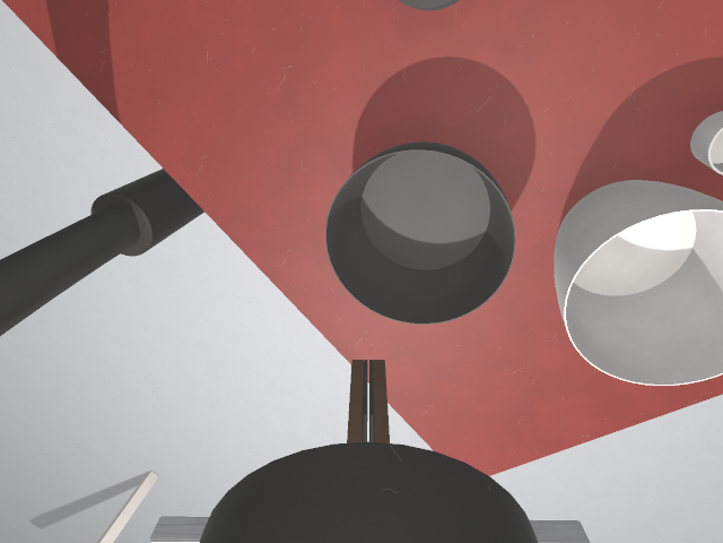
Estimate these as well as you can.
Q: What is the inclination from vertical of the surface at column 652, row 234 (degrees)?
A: Approx. 90°.
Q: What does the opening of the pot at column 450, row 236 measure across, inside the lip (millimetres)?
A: Approx. 181mm.
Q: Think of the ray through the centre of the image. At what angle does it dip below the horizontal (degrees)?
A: Approx. 60°.
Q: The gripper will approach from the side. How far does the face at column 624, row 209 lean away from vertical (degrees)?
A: Approx. 3°.
